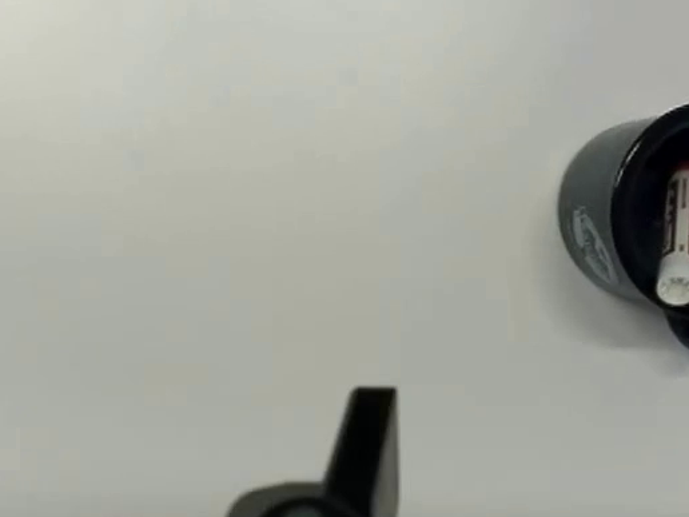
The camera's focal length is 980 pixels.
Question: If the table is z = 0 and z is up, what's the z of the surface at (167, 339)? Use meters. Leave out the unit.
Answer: 0.000

